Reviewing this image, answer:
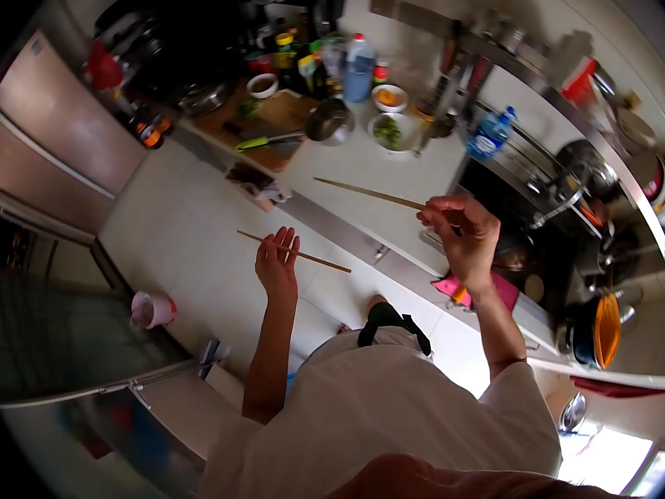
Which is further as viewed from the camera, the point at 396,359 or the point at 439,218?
the point at 396,359

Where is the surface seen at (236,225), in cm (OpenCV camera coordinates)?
(-81.2, -20.0, 204.2)

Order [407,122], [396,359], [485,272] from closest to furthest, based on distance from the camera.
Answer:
[485,272]
[396,359]
[407,122]

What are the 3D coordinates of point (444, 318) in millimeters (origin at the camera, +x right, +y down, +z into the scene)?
(677, 431, 1418)

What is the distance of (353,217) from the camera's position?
2.545 feet

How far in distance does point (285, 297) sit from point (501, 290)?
27.35 inches

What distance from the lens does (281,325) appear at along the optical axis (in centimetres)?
42.9

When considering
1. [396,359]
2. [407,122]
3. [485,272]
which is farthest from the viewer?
[407,122]

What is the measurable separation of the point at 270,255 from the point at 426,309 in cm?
125.4

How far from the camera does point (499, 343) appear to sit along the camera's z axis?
0.323 metres

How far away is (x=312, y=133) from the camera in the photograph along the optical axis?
31.02 inches

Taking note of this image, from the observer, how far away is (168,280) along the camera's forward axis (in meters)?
1.560

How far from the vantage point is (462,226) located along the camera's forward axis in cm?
29.9

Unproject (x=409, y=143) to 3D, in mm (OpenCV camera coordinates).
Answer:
(255, -358, 780)

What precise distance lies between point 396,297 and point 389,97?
3.565ft

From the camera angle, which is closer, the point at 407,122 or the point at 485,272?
the point at 485,272

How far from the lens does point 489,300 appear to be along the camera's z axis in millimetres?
287

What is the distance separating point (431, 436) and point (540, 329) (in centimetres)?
80.7

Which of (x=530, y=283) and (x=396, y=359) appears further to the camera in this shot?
(x=530, y=283)

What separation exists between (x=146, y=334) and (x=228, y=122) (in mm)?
1464

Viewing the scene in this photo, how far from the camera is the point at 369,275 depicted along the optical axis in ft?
4.831

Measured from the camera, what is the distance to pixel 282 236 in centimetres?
49.8

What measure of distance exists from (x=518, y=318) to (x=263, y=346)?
807 millimetres
